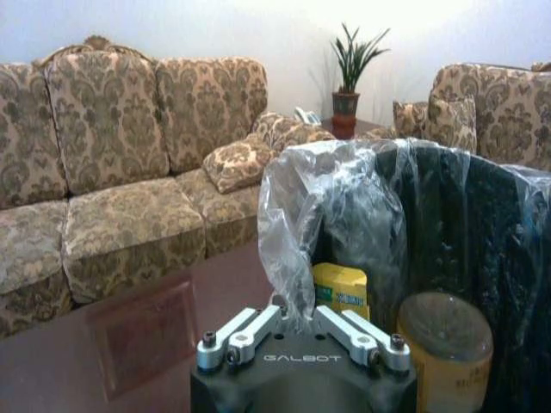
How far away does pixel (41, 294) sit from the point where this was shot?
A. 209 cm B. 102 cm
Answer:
B
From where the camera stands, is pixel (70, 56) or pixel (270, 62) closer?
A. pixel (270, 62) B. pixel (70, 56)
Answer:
B
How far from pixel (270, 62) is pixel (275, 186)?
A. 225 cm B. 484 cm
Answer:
A
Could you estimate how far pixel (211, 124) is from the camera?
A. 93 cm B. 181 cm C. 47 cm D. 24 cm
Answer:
B
